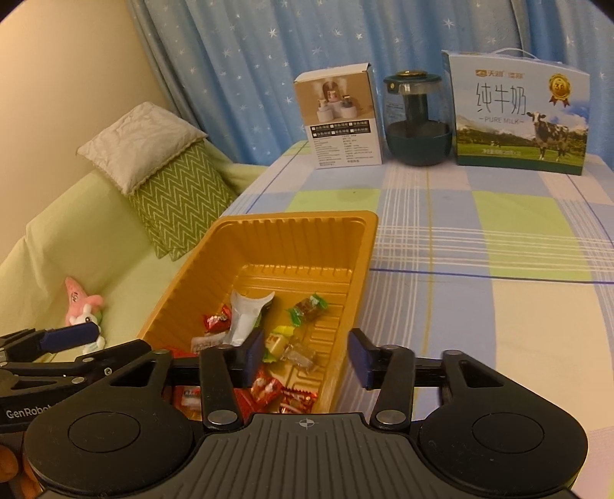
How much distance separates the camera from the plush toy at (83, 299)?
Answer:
35.5 in.
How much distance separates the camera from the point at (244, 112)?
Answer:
41.9 in.
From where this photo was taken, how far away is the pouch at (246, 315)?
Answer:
11.6 in.
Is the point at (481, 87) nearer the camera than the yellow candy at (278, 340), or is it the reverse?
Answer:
The yellow candy at (278, 340).
